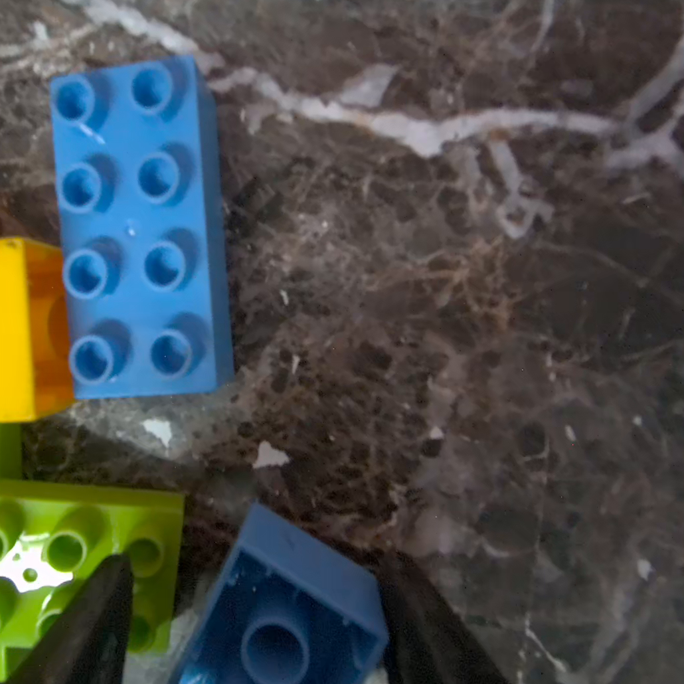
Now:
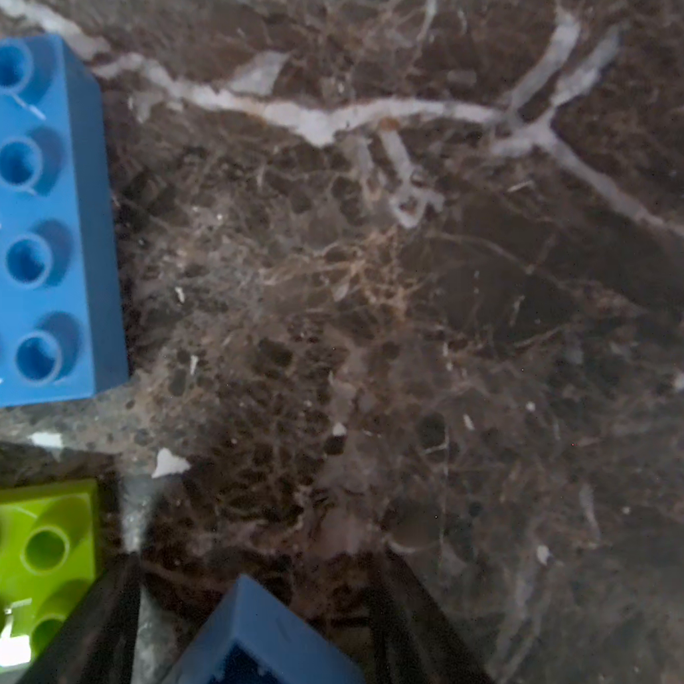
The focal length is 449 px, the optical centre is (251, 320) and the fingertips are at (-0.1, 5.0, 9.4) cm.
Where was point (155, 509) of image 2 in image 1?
[255, 497]
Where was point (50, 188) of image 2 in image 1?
[181, 199]
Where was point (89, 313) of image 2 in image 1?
[212, 315]
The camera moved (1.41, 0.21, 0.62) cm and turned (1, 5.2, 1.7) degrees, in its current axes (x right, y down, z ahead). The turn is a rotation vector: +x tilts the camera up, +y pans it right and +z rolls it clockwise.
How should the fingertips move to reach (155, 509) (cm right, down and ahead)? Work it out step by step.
Match in image 1: (255, 497)
Lens distortion: small
Corrected for the turn = (255, 497) rotated by (-1, -5.2, -1.7) degrees = (219, 507)
Disparity in x = 219 − 155 = 64 px
Pixels from centre = 219 − 251 = -32 px
Depth = (focal length × move right − pixels from centre × move ahead) ÷ disparity = (449 × 1.41 − (-32) × 0.62) ÷ 64 = (633.09 − (-19.84)) ÷ 64 = 652.93 ÷ 64 = 10.2 cm
Right of the camera ≈ -2.2 cm
Down from the camera ≈ 4.0 cm
From the fingertips = (right, down, depth) − fingertips = (-2.2, 4.0, 10.2) − (-0.1, 5.0, 9.4) = (-2.1, -1.0, 0.8) cm
Would closing now pinch that exact spot? maybe
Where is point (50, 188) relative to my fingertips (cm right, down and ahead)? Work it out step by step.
Match in image 1: (181, 199)
Lens distortion: small
Corrected for the turn = (181, 199) rotated by (-1, -5.2, -1.7) degrees = (135, 208)
Disparity in x = 135 − 50 = 85 px
Pixels from centre = 135 − 251 = -116 px
Depth = (focal length × move right − pixels from centre × move ahead) ÷ disparity = (449 × 1.41 − (-116) × 0.62) ÷ 85 = (633.09 − (-71.92)) ÷ 85 = 705.01 ÷ 85 = 8.3 cm
Right of the camera = (x − centre x) × depth ÷ focal length = (50 − 251) × 8.3 ÷ 449 = -3.7 cm
Down from the camera = (y − centre y) × depth ÷ focal length = (188 − 320) × 8.3 ÷ 449 = -2.4 cm
From the fingertips = (right, down, depth) − fingertips = (-3.7, -2.4, 8.3) − (-0.1, 5.0, 9.4) = (-3.6, -7.4, -1.1) cm
Would closing now pinch that exact spot? no
